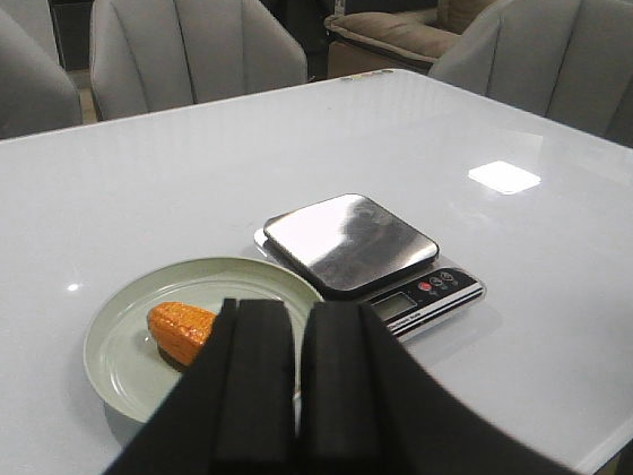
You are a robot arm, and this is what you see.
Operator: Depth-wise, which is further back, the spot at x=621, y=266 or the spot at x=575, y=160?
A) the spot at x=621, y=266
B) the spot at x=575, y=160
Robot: B
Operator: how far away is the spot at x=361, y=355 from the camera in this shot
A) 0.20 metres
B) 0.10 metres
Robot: B
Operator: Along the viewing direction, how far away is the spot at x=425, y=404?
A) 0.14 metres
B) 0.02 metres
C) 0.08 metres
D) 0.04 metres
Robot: C
